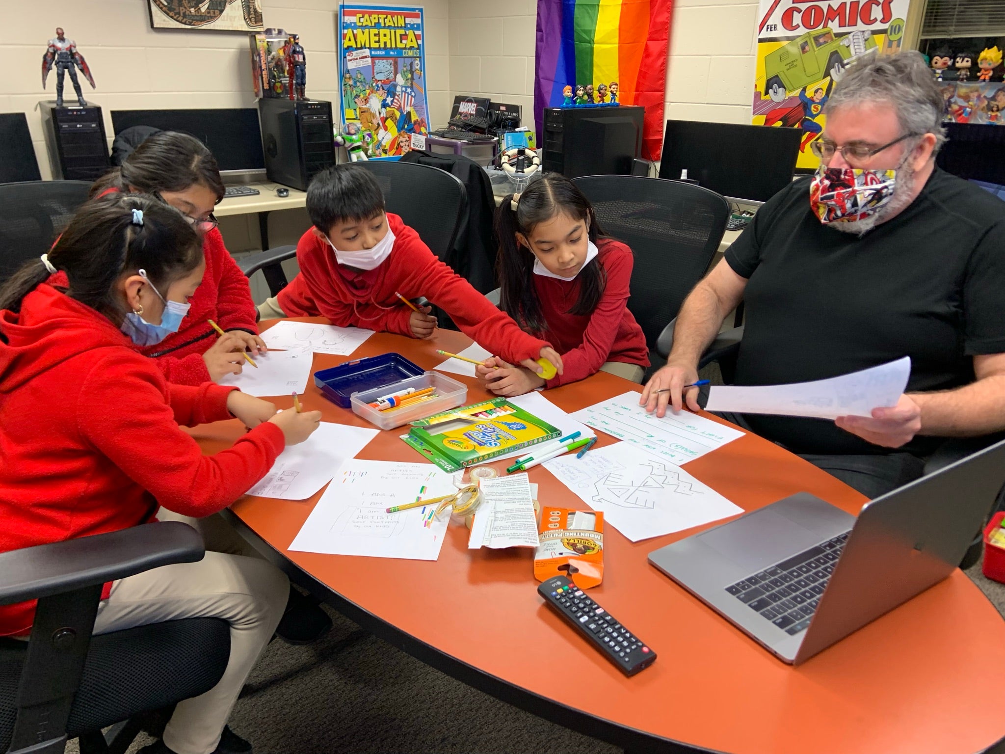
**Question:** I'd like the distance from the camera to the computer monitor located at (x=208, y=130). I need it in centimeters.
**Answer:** 335.6cm

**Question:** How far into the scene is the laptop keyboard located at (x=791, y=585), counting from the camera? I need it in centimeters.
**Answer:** 111.4cm

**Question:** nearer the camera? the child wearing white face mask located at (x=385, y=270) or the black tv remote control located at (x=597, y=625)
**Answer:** the black tv remote control

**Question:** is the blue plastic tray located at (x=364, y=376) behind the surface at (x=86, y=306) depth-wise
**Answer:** yes

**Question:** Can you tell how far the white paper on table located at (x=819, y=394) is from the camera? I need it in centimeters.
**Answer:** 120.6cm

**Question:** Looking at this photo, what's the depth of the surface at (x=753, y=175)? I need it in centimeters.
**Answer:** 282.8cm

